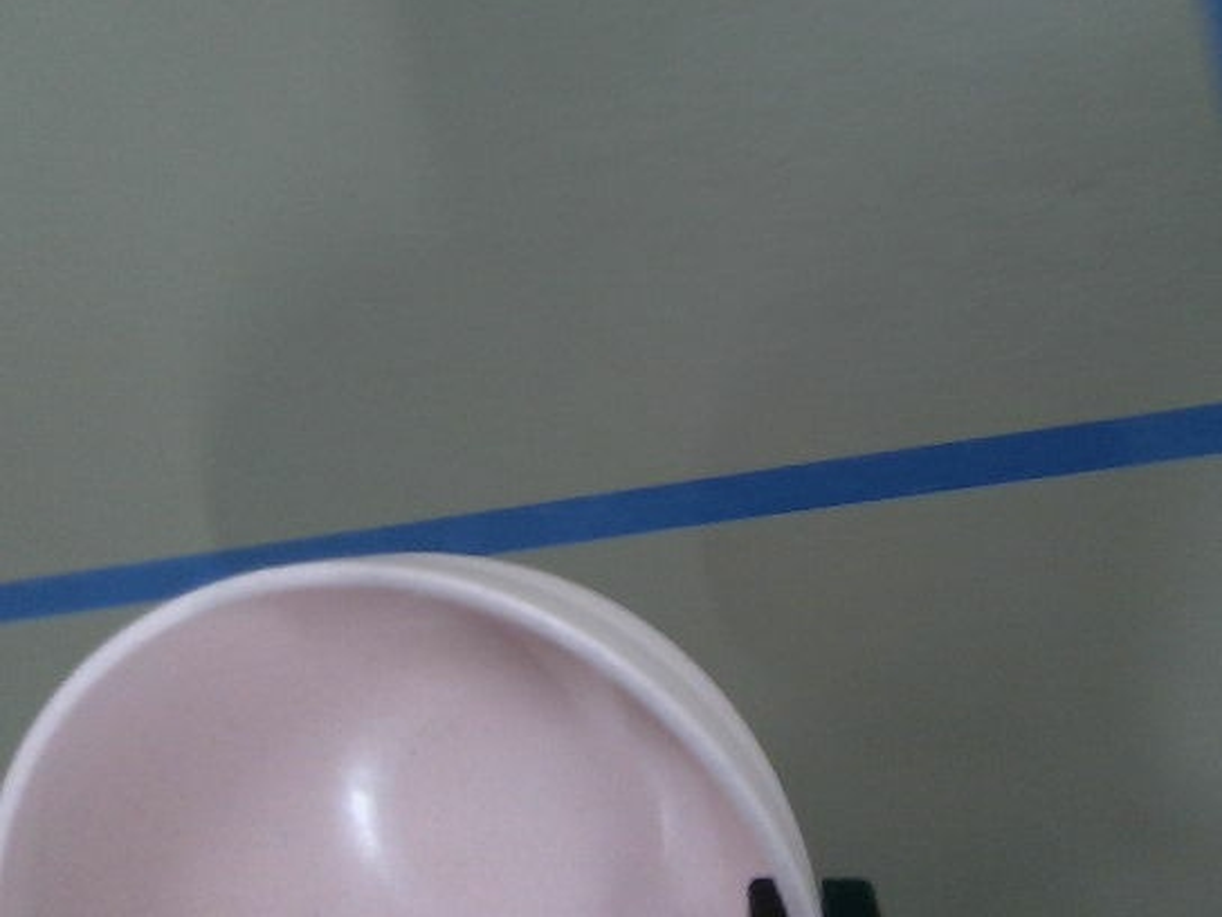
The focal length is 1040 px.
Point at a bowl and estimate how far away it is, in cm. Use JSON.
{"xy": [338, 736], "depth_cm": 18.8}
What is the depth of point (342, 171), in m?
0.235
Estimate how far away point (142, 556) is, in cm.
25.1
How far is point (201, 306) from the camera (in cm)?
24.5
